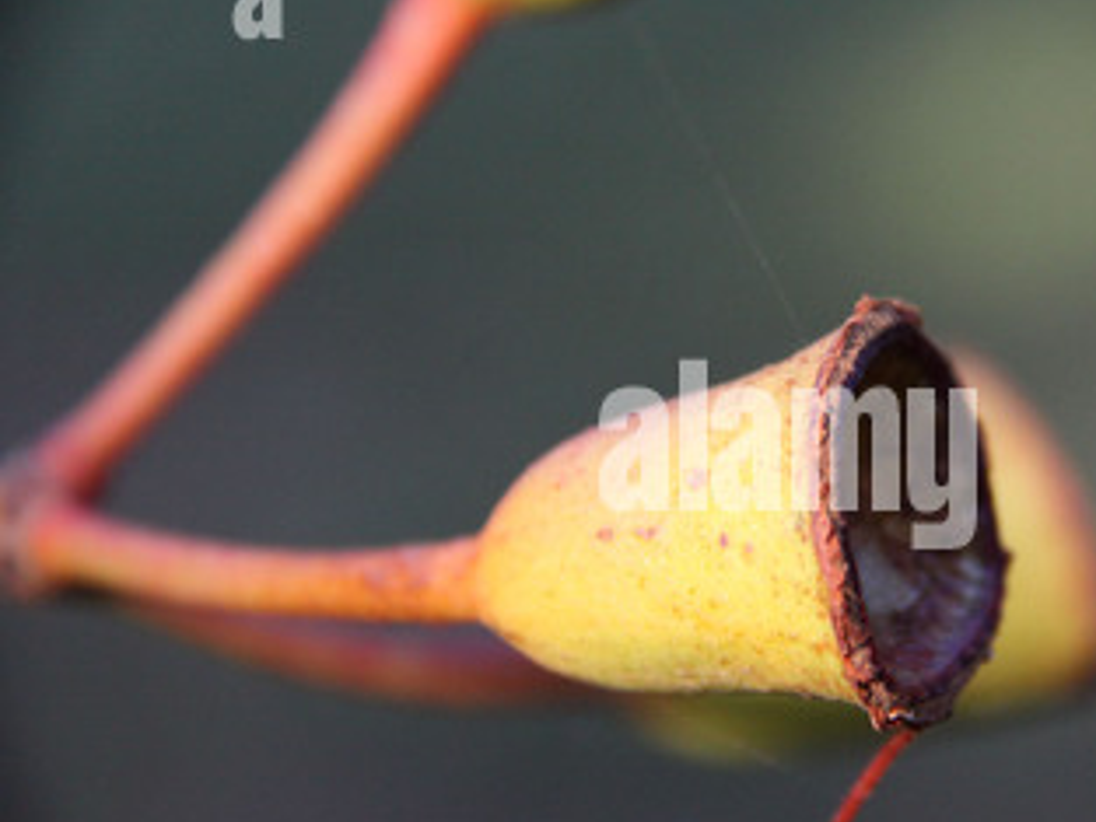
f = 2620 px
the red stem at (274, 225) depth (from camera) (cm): 8.7
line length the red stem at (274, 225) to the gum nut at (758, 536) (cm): 3.0
